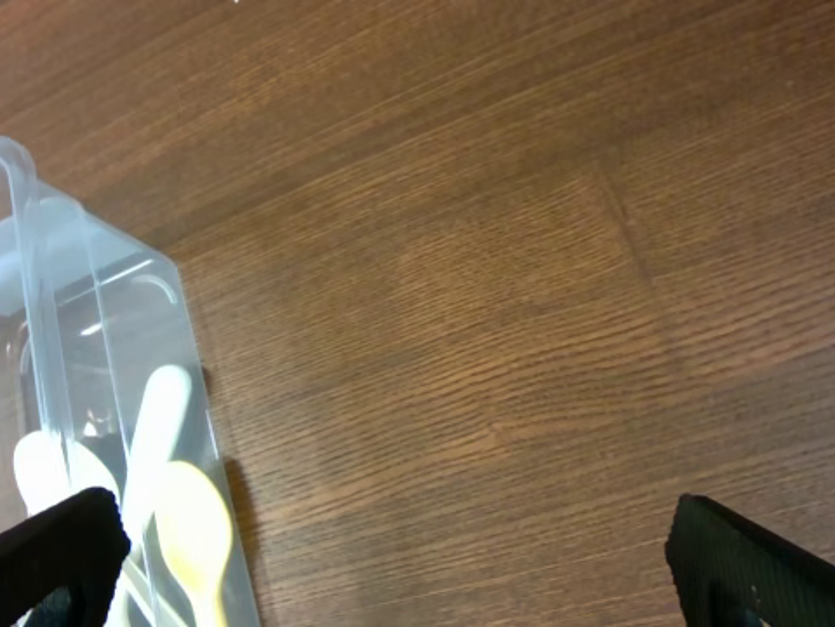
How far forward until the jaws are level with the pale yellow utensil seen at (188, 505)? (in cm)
10.9 centimetres
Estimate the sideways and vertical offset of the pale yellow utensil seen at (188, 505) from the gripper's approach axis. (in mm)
87 millimetres to the left, 101 millimetres down
